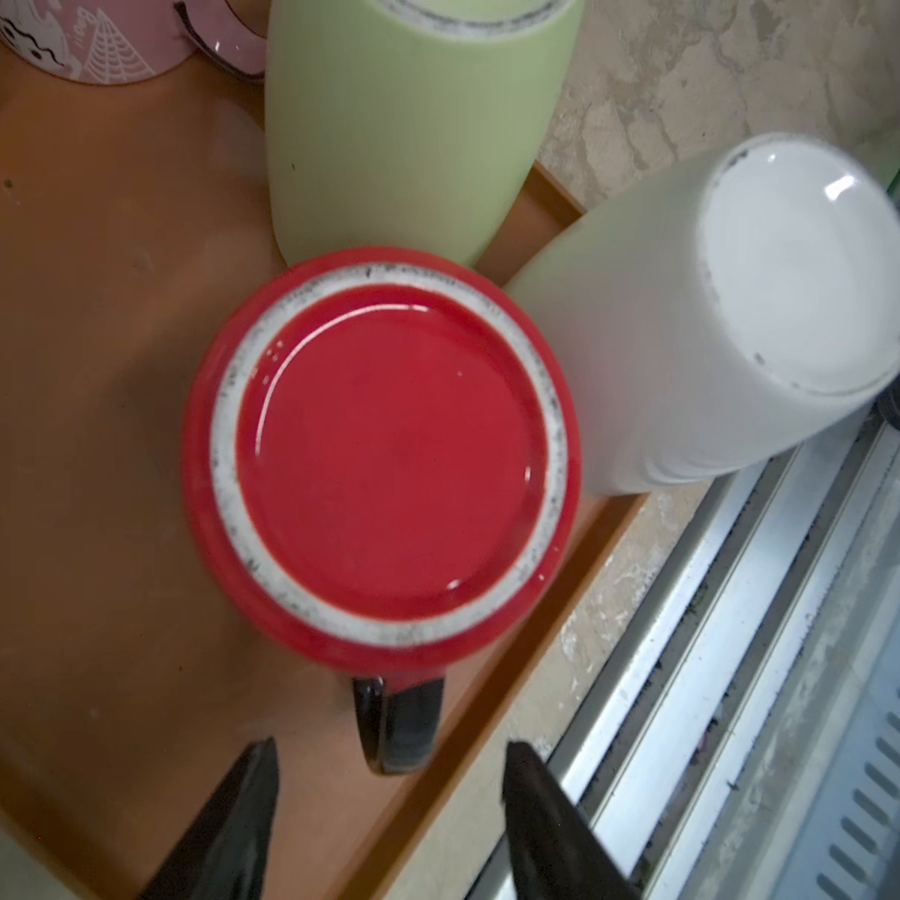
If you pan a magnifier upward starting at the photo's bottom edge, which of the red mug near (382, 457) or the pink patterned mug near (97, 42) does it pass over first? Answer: the red mug
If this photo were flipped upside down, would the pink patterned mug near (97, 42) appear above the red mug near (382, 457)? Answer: no
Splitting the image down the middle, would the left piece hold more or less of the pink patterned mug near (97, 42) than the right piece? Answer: more
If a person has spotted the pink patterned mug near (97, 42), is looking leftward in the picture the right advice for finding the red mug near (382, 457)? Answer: no
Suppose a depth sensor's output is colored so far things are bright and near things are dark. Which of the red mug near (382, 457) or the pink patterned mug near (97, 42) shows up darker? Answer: the red mug
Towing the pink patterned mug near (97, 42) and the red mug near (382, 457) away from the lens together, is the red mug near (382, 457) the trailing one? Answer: yes
